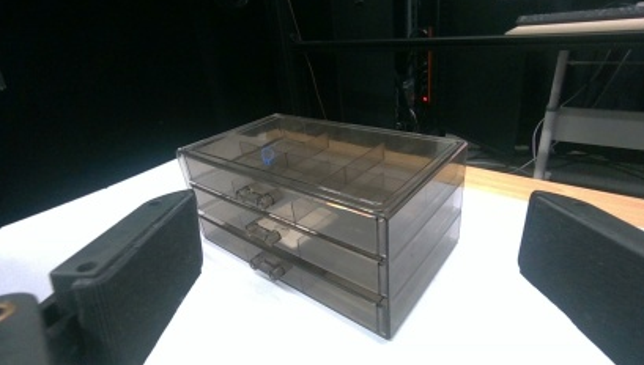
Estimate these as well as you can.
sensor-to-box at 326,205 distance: 22.4 centimeters
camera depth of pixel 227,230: 32.7 centimeters
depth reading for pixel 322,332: 25.1 centimeters
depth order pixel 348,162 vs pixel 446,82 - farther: Pixel 446,82
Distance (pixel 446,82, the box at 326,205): 206.2 centimeters
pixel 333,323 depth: 25.8 centimeters
